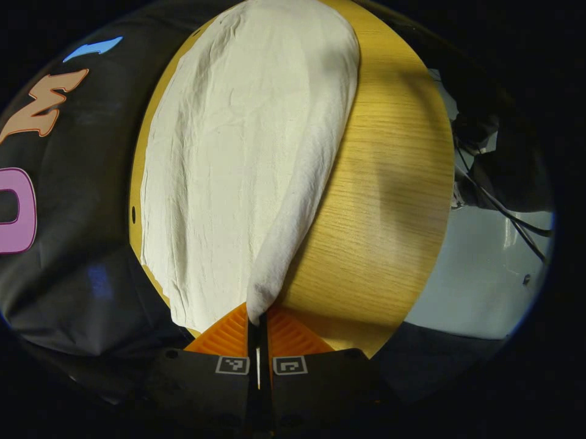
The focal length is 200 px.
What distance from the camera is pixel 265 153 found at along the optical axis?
119mm

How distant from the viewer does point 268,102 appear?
116 millimetres

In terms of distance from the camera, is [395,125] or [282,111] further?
[282,111]

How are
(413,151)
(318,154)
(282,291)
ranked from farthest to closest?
(282,291), (318,154), (413,151)

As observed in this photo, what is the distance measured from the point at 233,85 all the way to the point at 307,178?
0.138m

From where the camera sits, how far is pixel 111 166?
42.0 cm

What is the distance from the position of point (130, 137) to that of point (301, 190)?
73.8 centimetres

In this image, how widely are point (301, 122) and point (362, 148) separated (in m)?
0.041

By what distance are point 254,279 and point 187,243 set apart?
10.6cm

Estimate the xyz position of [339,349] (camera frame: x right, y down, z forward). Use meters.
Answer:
(0.035, 0.096, 0.100)

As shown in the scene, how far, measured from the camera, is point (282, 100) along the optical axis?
11.0 cm

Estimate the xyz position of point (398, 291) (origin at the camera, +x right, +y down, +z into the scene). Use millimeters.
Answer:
(55, 40, 83)

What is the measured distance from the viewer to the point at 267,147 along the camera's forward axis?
118 millimetres

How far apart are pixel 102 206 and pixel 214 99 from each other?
0.622m

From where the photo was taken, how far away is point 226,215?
144mm

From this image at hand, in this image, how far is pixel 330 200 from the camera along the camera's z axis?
4.01 inches

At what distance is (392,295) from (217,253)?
0.440ft

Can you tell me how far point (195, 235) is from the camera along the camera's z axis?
169 mm

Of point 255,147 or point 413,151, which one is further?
point 255,147

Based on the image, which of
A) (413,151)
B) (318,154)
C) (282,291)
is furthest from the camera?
(282,291)

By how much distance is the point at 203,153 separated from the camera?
16.0cm

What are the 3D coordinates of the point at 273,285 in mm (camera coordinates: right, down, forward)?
(-11, 45, 111)
